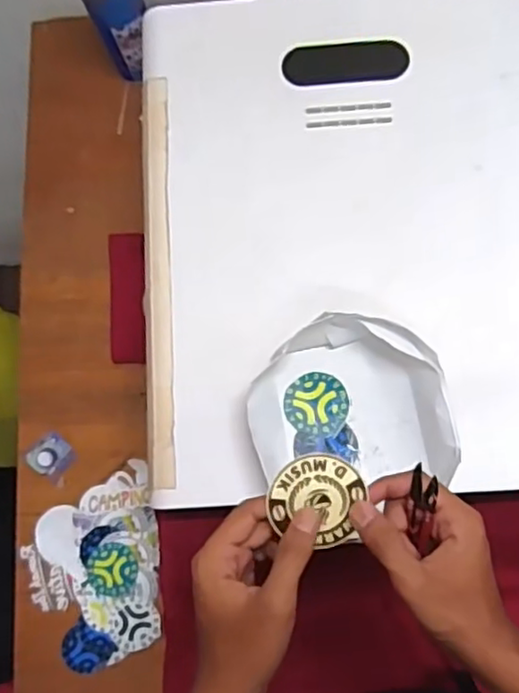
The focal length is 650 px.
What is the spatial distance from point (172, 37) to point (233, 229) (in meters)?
0.21

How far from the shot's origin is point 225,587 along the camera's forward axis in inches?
15.58

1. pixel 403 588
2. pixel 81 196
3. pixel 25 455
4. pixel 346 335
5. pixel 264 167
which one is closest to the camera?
pixel 403 588

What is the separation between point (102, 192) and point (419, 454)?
1.764 feet

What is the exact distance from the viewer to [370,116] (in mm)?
652

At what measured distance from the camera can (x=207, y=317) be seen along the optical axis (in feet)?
2.03

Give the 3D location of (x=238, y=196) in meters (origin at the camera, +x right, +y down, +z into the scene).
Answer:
(-0.017, -0.138, 0.646)

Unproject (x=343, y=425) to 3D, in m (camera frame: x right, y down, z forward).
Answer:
(0.075, 0.072, 0.569)

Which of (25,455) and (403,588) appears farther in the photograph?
(25,455)

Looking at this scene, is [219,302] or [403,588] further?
[219,302]

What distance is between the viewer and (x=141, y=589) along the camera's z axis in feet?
2.31

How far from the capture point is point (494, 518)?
629mm

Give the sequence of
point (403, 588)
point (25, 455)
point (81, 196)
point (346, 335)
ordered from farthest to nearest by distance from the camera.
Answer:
point (81, 196)
point (25, 455)
point (346, 335)
point (403, 588)

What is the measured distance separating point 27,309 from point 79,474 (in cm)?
21.1

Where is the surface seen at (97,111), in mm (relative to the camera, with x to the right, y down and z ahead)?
(-199, -291, 902)

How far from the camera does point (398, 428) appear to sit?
1.817 feet

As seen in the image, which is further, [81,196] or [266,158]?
[81,196]

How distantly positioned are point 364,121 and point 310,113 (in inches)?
2.10

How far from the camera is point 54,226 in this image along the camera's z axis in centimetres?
85.4

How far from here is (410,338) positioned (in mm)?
539

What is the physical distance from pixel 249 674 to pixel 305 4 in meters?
0.63

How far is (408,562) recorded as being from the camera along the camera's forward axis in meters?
0.38

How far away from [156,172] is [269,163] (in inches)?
4.33
